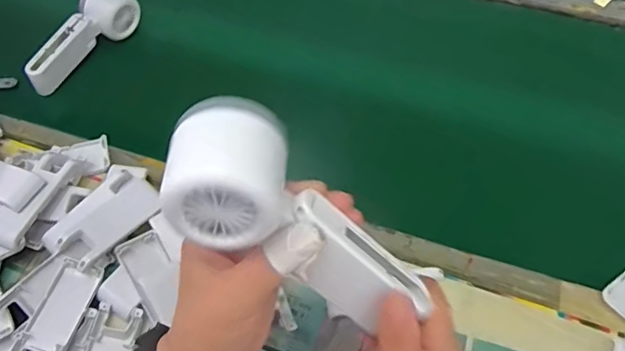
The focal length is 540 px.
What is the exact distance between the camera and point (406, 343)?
299mm

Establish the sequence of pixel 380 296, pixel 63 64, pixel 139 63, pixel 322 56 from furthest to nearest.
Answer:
pixel 322 56, pixel 139 63, pixel 63 64, pixel 380 296

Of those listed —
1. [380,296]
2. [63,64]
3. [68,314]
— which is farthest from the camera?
[63,64]

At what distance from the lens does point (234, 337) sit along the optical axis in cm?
28.3

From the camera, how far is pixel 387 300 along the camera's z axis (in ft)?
0.975

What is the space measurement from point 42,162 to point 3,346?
0.177 metres

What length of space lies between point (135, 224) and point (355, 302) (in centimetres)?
25.6

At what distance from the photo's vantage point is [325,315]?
47.6 centimetres

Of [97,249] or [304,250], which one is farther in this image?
[97,249]

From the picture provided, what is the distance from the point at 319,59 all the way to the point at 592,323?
461 mm

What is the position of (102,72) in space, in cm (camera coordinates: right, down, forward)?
(-26.4, -13.0, 65.5)

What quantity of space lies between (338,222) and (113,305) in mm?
261

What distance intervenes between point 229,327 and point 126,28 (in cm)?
50.4

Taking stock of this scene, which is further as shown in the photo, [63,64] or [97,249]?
[63,64]

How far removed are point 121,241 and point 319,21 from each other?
44.8cm

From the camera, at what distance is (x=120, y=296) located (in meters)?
0.454

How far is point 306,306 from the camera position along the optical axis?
1.583 feet

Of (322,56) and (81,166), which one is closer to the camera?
(81,166)

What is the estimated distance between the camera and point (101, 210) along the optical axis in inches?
18.71

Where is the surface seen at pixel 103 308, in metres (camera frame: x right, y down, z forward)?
(-0.180, 0.114, 0.443)

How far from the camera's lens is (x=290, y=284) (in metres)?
0.484

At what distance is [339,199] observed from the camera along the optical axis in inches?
11.67

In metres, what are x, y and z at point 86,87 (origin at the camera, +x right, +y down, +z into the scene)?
(-0.280, -0.109, 0.640)
